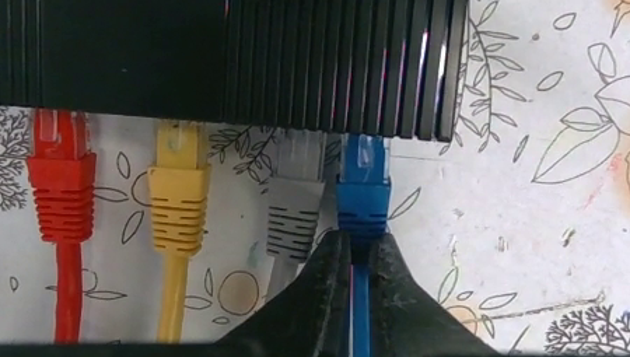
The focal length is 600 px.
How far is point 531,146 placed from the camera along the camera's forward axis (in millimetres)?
155

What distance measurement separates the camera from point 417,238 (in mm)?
162

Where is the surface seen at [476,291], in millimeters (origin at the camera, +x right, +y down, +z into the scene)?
(45, 31, 163)

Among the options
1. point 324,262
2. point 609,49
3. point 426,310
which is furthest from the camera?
point 609,49

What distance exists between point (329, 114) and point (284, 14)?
0.075 ft

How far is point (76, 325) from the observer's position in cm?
16.4

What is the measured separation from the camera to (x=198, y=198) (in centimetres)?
14.6

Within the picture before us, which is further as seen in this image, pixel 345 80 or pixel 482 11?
pixel 482 11

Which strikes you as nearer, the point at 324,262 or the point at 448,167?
the point at 324,262

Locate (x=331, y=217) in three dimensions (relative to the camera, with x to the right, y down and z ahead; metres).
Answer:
(0.005, 0.010, 0.161)

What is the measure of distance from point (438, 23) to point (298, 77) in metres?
0.032

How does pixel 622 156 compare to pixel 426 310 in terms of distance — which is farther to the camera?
pixel 622 156

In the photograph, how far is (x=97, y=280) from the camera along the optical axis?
0.555 ft

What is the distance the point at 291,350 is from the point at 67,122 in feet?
0.313

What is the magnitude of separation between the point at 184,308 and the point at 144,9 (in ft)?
0.248

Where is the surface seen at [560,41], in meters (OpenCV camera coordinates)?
(0.063, -0.035, 0.149)

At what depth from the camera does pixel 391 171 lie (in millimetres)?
158

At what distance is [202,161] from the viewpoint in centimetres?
14.8

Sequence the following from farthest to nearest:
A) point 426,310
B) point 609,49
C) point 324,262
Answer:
point 609,49
point 324,262
point 426,310

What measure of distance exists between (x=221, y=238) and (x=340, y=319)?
7.8 centimetres

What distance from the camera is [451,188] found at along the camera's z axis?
158 mm

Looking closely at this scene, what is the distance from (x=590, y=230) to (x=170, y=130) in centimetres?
11.2

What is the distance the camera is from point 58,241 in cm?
15.5
